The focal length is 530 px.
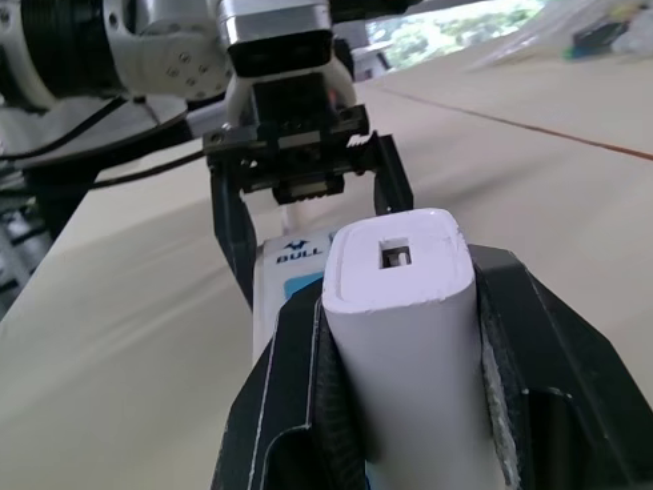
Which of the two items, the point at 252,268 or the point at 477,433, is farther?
the point at 252,268

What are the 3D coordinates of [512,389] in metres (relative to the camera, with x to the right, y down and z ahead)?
(0.022, 0.017, 0.060)

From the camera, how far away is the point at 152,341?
0.831 feet

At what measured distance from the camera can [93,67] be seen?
0.927ft

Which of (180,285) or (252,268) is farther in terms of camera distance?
(180,285)

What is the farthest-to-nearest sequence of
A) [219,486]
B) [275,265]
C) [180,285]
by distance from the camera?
[180,285], [275,265], [219,486]

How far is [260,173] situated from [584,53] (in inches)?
15.78

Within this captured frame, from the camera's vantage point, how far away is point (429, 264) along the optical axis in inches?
2.92

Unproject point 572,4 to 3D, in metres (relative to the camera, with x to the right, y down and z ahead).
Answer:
(0.247, -0.242, 0.515)

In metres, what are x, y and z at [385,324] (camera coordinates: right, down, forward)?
(0.008, 0.011, 0.070)

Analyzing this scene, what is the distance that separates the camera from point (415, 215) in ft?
0.280

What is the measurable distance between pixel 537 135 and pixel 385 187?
0.171 m

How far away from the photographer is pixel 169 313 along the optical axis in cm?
27.2

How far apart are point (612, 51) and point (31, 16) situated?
467mm

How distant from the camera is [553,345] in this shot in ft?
0.202

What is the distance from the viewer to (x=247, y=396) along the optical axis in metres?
0.066

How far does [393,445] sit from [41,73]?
28.7cm

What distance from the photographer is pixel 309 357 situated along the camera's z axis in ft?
0.225

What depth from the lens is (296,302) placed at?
0.083m

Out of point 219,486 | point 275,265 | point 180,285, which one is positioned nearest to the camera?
point 219,486

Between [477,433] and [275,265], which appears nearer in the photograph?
[477,433]

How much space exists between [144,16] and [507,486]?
264 millimetres
